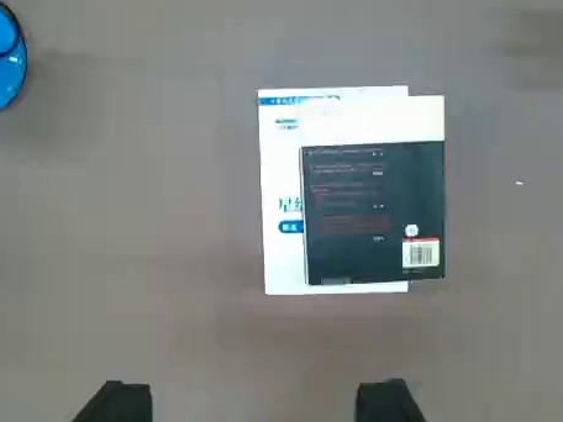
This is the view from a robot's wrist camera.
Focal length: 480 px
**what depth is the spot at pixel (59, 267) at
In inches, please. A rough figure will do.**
About 25 inches.

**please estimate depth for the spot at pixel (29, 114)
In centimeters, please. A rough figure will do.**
About 60 centimeters.

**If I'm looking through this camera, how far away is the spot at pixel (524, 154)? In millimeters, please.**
About 585 millimeters.

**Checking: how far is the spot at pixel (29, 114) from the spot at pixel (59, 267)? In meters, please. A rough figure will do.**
About 0.20 meters.

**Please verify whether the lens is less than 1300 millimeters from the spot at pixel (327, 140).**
Yes.

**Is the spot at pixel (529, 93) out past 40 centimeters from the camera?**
Yes.

